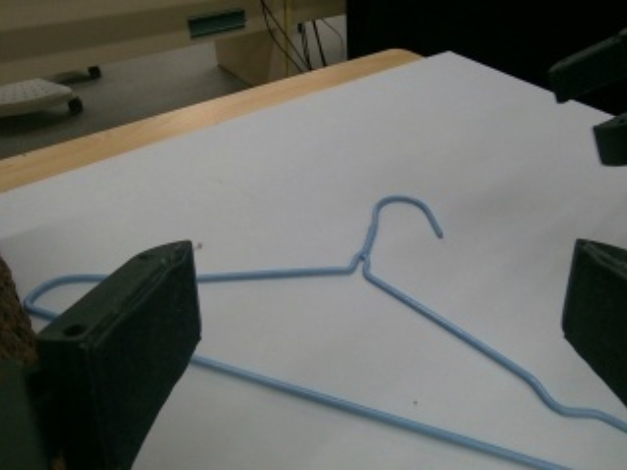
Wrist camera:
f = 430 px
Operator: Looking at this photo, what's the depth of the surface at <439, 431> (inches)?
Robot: 8.7 inches
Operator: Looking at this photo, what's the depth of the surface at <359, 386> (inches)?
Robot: 9.6 inches
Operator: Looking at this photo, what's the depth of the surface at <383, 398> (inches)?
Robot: 9.4 inches
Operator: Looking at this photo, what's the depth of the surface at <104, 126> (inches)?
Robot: 63.7 inches
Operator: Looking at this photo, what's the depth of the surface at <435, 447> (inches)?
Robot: 8.6 inches
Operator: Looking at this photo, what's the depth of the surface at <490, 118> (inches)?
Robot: 19.0 inches
